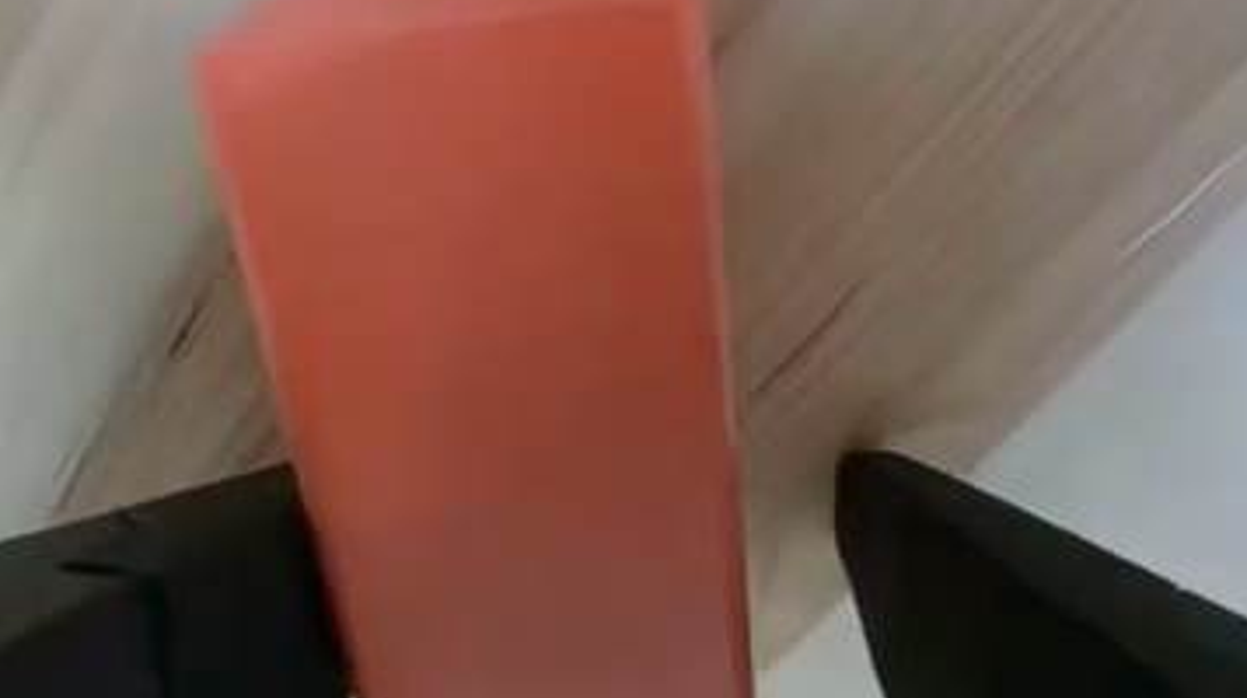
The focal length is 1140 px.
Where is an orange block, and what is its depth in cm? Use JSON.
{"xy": [455, 102], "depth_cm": 7.1}
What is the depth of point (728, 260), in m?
0.11
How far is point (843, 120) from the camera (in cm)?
10.2
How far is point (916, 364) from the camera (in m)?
0.11
